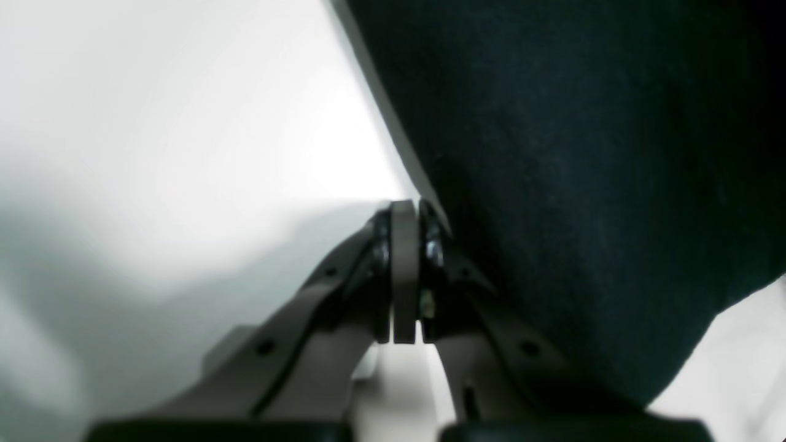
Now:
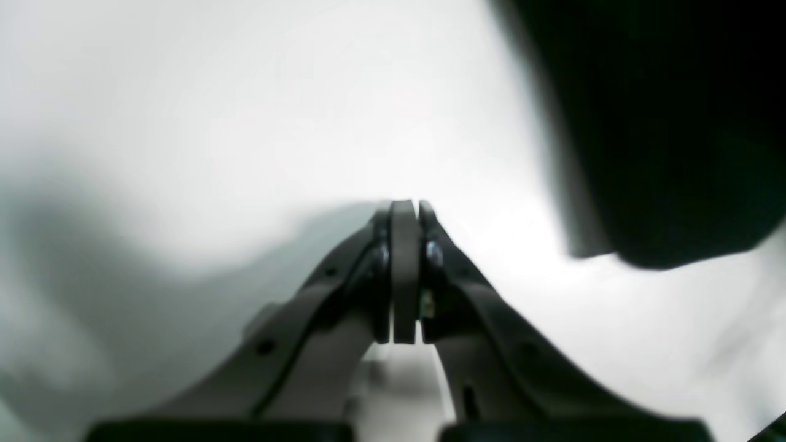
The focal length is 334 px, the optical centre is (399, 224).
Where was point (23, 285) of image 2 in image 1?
out of view
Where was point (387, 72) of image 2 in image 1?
[274, 212]
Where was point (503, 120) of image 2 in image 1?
hidden
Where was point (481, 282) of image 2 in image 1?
on the gripper
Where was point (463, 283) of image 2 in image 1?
on the gripper
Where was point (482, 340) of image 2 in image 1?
on the gripper
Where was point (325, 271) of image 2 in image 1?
on the gripper
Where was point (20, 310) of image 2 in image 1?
out of view
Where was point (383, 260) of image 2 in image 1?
on the gripper
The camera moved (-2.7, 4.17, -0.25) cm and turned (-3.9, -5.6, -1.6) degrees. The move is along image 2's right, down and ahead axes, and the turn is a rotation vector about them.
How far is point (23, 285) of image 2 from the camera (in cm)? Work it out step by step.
In image 1: out of view, so can't triangulate
Depth by eye ~ 12.4 cm
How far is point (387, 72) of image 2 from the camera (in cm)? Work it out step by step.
In image 1: (274, 212)
Lens distortion: small
With the camera's turn undone = (274, 212) rotated by (3.9, 5.6, 1.6) degrees = (310, 187)
Parallax in y = 187 - 72 = 115 px
Pixels from centre = 187 - 224 = -37 px
Depth = (focal length * move down - pixels from centre * move ahead) / parallax = (334 * 4.17 - (-37) * (-0.25)) / 115 = (1392.78 - 9.25) / 115 = 1383.53 / 115 = 12.0 cm
